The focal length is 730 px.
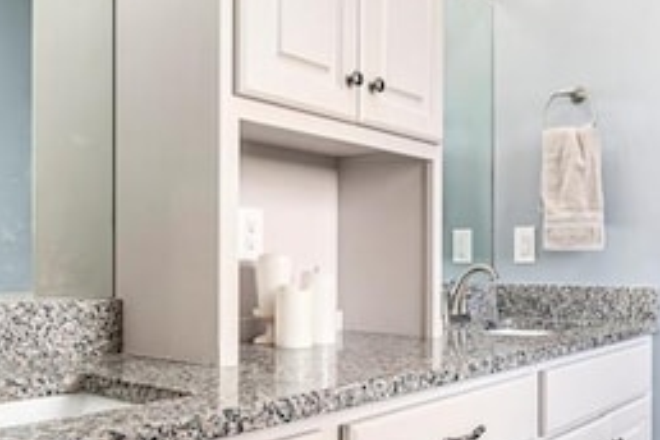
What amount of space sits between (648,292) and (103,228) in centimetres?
159

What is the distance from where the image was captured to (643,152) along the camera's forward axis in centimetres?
223

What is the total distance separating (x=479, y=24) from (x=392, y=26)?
966 mm

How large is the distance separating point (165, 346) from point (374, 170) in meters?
0.78

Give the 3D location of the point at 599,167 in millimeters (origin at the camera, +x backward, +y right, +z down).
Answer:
(-2259, 855, -160)

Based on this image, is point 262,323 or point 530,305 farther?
point 530,305

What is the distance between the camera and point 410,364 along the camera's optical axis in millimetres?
1296

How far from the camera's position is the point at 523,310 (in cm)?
242

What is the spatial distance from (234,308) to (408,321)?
64 centimetres

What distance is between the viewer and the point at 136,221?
1.49 m

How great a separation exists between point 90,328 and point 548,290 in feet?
4.98

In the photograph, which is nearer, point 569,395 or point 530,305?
point 569,395

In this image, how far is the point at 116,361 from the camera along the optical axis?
4.60 ft

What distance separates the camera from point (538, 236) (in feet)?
8.00

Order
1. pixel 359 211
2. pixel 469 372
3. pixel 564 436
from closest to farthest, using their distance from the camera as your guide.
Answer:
pixel 469 372, pixel 564 436, pixel 359 211

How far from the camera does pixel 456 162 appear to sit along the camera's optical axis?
2490mm

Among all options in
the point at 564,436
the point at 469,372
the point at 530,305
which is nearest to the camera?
the point at 469,372

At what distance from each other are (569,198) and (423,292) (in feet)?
2.35

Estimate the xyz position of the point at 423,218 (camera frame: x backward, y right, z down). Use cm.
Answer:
(-185, 24, 0)

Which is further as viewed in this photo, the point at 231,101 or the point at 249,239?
the point at 249,239

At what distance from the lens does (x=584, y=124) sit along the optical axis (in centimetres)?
235

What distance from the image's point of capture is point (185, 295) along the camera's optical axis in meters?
1.38

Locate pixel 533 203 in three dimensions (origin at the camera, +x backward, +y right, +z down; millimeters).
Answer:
(-2465, 703, -51)
